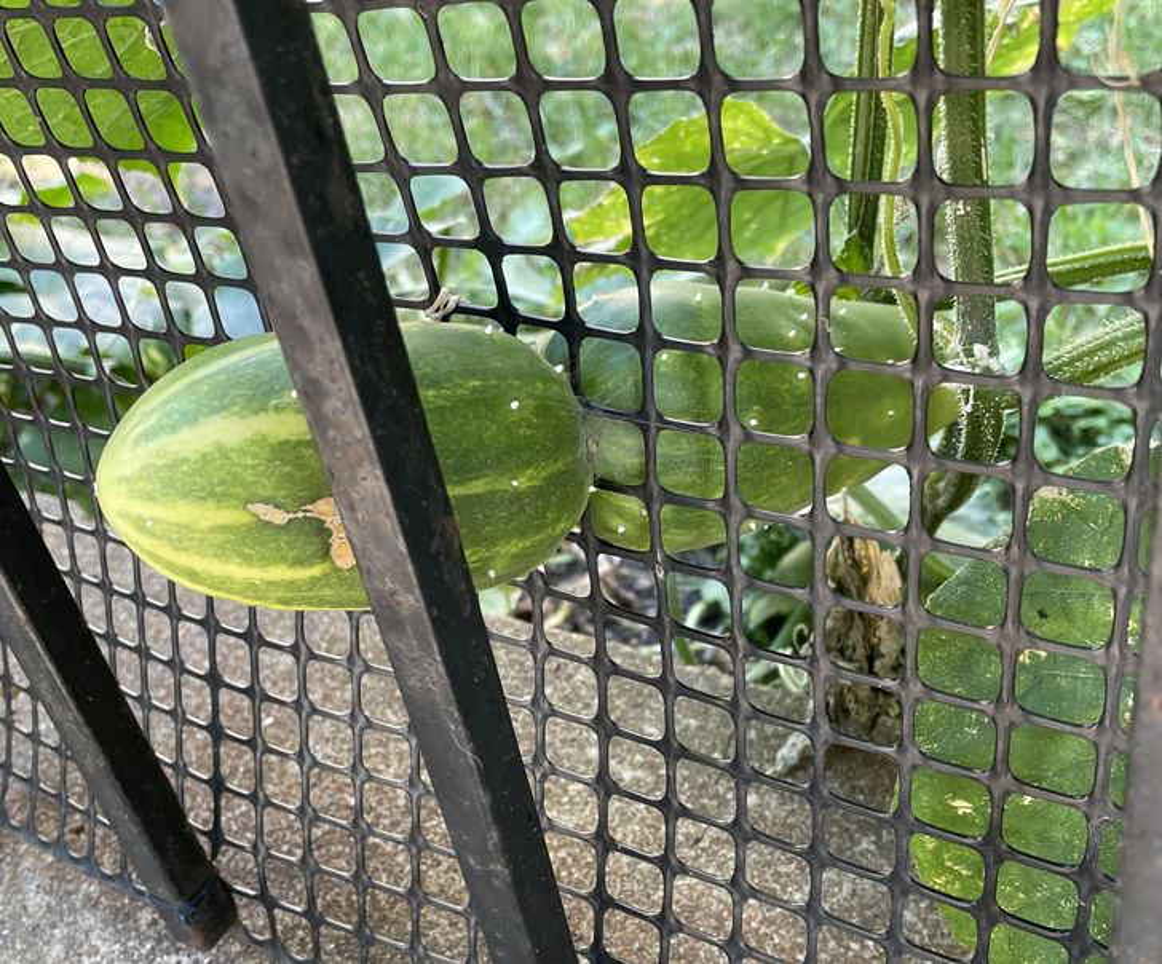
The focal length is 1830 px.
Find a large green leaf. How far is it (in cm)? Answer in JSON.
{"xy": [1039, 696], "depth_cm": 40.7}
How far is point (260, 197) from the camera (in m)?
0.319
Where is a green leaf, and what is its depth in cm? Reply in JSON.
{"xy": [696, 206], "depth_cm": 52.2}
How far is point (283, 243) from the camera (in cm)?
32.3
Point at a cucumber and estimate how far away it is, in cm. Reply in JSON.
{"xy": [275, 490], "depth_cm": 38.0}
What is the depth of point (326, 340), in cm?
32.9
